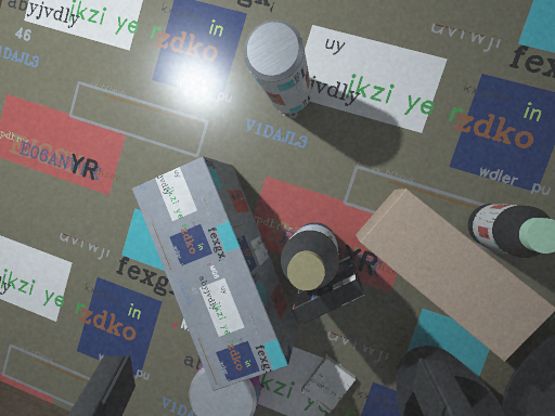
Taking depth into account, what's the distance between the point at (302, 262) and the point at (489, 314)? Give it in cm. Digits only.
20.7
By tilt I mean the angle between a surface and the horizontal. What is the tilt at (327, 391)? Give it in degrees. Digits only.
0
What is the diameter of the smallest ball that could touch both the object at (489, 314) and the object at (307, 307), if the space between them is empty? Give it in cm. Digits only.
2.4
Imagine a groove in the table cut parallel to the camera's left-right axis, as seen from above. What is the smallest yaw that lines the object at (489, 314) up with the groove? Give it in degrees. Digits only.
40
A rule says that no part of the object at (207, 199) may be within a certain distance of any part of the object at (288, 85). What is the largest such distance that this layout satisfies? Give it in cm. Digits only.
8.8
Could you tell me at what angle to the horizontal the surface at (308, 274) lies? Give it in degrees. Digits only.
0
